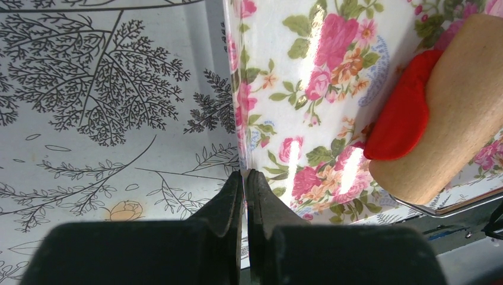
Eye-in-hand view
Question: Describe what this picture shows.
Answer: A black gripper points at the edge of a shiny decorated surface, with a rounded tan object and a red piece on the right and a pale surface with dark drawings of plants on the left.

Question: Along the gripper's forward direction, how far do the fingertips have left to the point at <459, 101>? (Unit: mm) Tell me briefly.
Answer: Roughly 10 millimetres.

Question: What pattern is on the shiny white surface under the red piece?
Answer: pink and orange flowers with green leaves

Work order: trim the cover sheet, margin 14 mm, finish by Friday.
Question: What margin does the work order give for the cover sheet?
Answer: The margin given is 14 mm.

Question: Does the direction the gripper faces take it within 48 millimetres of the point at <459, 101>? Write 1 for yes and 0 for no.
Answer: 0

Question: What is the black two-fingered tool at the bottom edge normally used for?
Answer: gripping and picking things up

